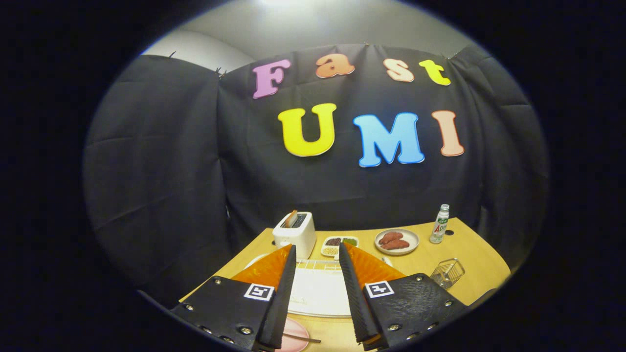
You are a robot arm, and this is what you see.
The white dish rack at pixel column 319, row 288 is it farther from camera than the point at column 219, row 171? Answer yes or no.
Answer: No
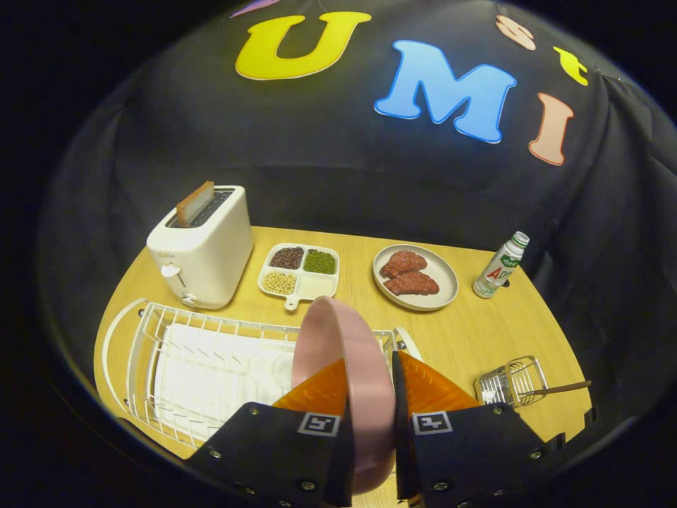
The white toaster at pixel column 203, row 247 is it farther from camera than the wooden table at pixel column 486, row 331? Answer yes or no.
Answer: No
